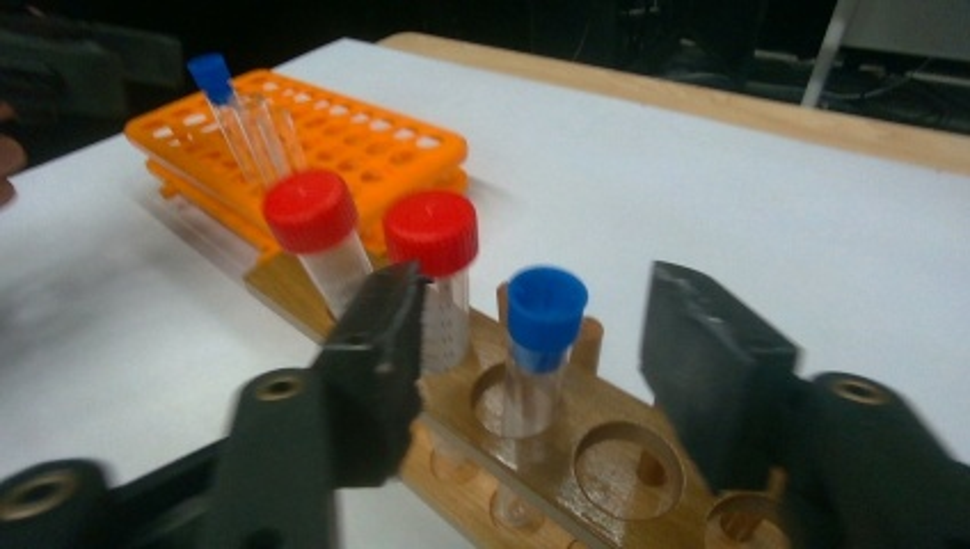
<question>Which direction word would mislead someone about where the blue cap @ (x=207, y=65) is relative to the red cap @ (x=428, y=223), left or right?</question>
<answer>Right.</answer>
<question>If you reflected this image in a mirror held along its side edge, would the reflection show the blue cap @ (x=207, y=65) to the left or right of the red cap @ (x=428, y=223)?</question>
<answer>Right.</answer>
